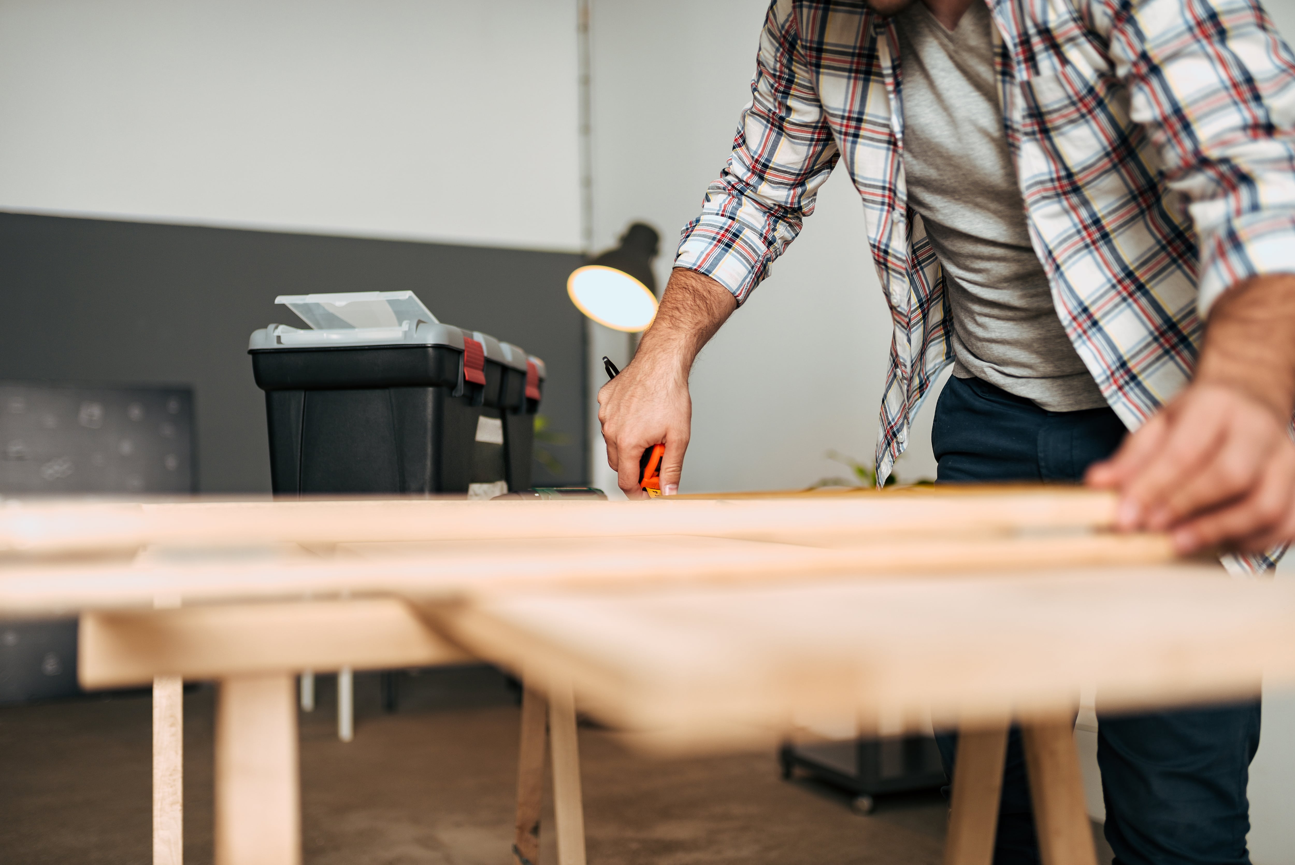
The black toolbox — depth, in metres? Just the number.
1.53

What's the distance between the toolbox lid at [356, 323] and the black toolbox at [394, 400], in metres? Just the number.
0.17

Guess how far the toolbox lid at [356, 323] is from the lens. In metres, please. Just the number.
1.65

